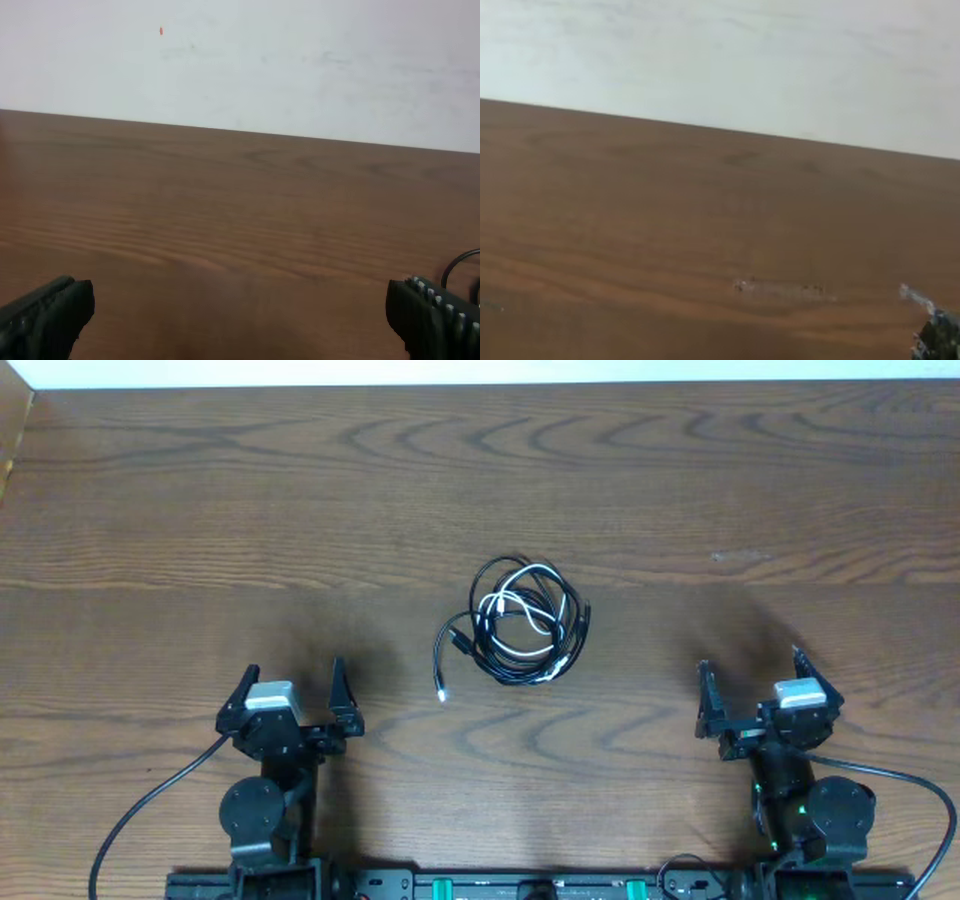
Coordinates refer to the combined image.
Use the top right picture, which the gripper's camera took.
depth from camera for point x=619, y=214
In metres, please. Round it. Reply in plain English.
0.42 m, roughly.
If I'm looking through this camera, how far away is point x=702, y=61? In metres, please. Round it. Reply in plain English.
The camera is 0.58 m from point x=702, y=61.
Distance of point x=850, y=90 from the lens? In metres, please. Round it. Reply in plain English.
0.59 m, roughly.
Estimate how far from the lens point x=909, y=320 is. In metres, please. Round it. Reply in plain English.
Maybe 0.35 m.
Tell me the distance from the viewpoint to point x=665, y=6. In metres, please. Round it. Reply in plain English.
It's 0.55 m away.
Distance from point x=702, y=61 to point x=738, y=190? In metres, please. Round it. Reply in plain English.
roughly 0.20 m
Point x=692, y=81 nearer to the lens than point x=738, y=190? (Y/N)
N
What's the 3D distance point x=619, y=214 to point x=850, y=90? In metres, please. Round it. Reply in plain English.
They're about 0.35 m apart.
